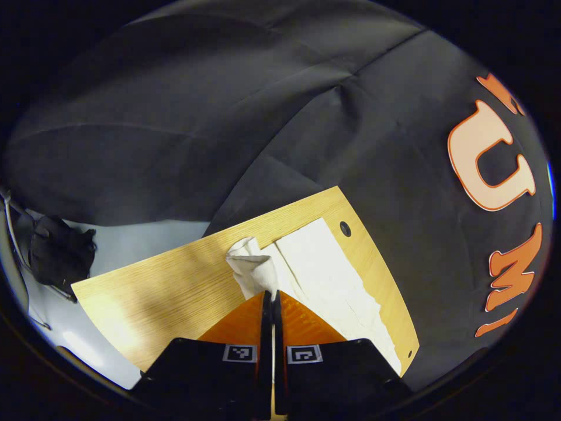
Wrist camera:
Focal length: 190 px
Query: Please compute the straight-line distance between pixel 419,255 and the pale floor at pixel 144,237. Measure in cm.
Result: 117.0cm
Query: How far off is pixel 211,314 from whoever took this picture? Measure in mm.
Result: 195mm
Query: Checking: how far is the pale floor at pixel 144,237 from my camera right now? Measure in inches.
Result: 28.4in
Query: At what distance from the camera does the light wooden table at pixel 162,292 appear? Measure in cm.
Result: 17.2cm
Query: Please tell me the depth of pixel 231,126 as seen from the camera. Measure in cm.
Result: 44.6cm
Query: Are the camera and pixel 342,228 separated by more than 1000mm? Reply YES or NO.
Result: NO
